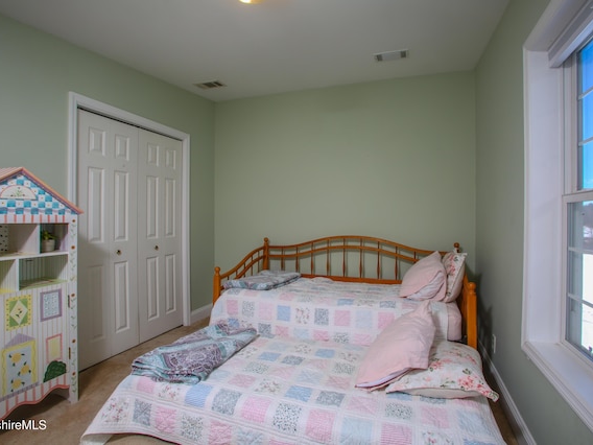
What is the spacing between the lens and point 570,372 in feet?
4.19

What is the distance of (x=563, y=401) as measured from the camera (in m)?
1.24

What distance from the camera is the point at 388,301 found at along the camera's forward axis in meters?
2.25

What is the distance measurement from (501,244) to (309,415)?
65.0 inches

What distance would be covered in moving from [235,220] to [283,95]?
1533 mm

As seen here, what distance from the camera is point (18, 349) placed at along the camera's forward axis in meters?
1.84

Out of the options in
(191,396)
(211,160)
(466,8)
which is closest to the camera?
(191,396)

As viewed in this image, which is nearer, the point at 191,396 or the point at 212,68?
the point at 191,396

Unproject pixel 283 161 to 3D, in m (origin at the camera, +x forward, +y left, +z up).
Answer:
(3.61, 0.14, 0.69)

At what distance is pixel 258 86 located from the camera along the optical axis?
335 cm

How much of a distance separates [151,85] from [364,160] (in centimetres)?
219

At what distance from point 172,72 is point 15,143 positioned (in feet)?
4.64

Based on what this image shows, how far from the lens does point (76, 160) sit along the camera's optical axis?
2492mm

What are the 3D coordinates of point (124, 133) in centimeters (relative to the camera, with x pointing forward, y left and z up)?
(287, 152, 79)

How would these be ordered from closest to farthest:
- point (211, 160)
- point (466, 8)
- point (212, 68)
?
point (466, 8)
point (212, 68)
point (211, 160)

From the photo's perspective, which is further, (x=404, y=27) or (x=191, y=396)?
(x=404, y=27)

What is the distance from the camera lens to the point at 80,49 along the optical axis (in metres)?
2.50

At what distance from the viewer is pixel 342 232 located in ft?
11.0

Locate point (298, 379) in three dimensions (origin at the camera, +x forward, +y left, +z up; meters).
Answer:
(1.62, -0.01, -0.79)

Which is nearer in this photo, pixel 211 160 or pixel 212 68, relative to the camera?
pixel 212 68

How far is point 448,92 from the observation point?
300 centimetres

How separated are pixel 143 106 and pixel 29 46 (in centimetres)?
89

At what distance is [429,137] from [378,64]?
0.84 m
